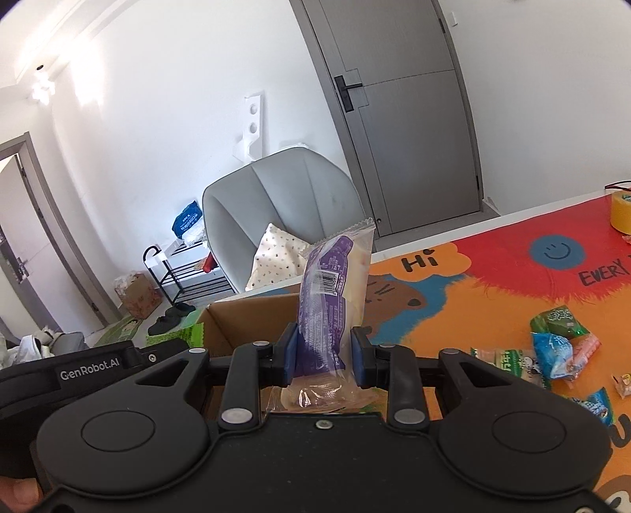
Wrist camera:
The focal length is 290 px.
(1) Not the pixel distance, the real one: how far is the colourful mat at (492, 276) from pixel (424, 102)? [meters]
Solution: About 1.544 m, straight-line.
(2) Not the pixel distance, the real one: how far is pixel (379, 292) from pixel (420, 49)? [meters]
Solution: About 1.647 m, straight-line.
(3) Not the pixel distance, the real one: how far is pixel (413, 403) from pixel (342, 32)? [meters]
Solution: About 1.811 m, straight-line.
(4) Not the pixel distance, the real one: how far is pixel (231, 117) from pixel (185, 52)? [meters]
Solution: About 0.573 m, straight-line.
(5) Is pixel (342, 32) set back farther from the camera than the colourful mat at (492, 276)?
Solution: yes
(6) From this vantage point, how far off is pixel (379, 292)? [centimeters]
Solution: I'd estimate 38.9 cm.
